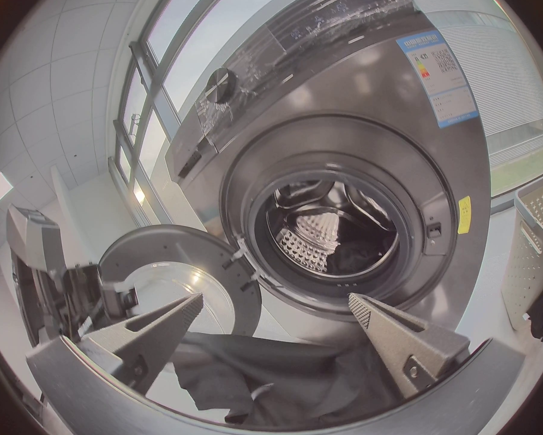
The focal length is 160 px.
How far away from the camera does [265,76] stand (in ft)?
0.525

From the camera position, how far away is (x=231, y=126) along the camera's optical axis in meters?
0.228

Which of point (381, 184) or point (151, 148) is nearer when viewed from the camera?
point (381, 184)

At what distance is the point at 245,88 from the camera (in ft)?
0.591

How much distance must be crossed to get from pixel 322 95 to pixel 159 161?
220.7 cm

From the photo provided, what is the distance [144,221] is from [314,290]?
3953 millimetres

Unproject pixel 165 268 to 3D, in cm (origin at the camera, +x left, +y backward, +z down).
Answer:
(23.8, -30.1, 11.6)

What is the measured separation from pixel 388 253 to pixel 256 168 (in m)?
0.330

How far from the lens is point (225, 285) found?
1.170ft

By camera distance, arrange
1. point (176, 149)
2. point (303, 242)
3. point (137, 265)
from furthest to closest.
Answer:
point (303, 242) > point (176, 149) > point (137, 265)

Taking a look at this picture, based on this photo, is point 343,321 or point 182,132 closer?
point 182,132

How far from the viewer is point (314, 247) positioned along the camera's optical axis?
0.607 m

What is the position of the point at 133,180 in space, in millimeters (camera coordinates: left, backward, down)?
(2943, -2597, -771)

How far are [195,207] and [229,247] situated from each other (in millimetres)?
149

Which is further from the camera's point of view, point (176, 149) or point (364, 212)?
point (364, 212)

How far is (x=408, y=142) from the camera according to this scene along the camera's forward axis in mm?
133

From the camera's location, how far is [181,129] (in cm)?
29.3

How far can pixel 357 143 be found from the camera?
169mm

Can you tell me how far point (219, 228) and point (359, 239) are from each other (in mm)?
440

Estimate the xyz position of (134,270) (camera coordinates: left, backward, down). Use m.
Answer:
(0.310, -0.273, 0.121)

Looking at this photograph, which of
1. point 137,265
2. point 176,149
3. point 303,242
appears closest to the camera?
point 137,265

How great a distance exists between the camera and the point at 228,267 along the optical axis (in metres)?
0.358

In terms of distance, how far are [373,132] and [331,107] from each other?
0.058m
